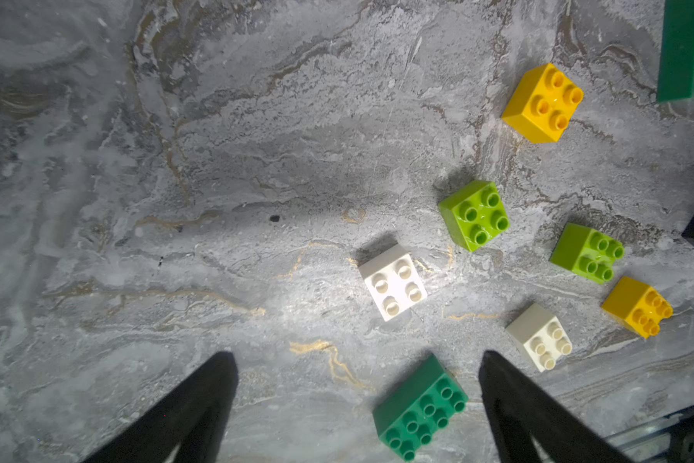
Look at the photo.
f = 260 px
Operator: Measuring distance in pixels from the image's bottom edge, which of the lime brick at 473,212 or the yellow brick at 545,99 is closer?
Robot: the lime brick
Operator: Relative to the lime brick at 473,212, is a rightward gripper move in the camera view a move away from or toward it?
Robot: toward
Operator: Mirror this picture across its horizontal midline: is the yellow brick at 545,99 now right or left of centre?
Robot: right
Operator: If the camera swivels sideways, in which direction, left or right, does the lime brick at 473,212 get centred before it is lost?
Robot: right
